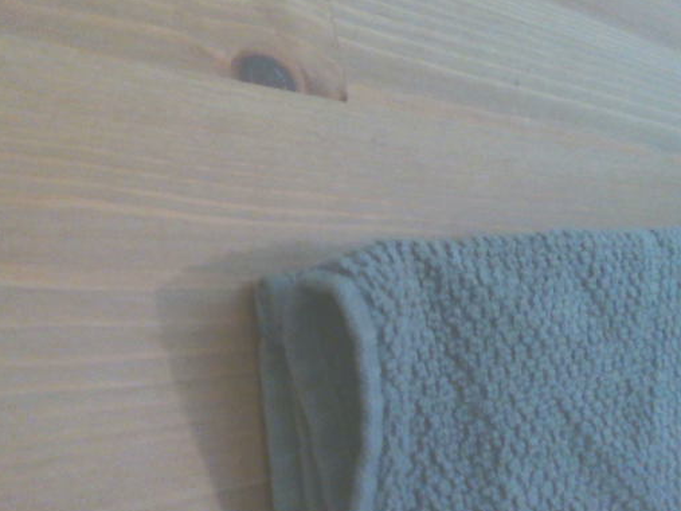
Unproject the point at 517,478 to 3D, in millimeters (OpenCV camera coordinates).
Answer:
(41, 51, 188)

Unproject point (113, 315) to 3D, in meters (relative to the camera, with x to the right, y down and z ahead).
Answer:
(-0.043, 0.011, 0.157)

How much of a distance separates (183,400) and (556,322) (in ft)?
0.327

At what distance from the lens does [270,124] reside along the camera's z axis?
0.198 meters

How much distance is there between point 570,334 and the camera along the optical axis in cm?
21.3

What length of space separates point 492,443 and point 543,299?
4.3cm

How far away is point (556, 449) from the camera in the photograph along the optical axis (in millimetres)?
200

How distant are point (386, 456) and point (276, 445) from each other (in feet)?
0.075

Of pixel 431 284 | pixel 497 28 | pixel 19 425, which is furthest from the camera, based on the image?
pixel 497 28

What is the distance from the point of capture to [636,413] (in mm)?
224

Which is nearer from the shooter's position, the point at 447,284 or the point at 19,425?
the point at 19,425

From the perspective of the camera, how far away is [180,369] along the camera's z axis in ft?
0.533

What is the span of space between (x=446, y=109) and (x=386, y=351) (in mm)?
103

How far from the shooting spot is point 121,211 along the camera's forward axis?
16.4 cm

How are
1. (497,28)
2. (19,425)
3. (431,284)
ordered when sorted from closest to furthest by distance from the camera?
1. (19,425)
2. (431,284)
3. (497,28)

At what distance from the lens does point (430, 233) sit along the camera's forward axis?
0.735 feet

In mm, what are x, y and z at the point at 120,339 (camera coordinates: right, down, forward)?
(-42, 16, 156)

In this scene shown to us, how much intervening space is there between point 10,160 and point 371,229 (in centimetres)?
9.1

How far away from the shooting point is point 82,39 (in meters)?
0.170

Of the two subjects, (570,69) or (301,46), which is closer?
(301,46)

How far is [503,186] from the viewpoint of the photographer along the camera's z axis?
0.829 feet

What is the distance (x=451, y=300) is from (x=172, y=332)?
0.214ft

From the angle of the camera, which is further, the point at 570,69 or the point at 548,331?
the point at 570,69
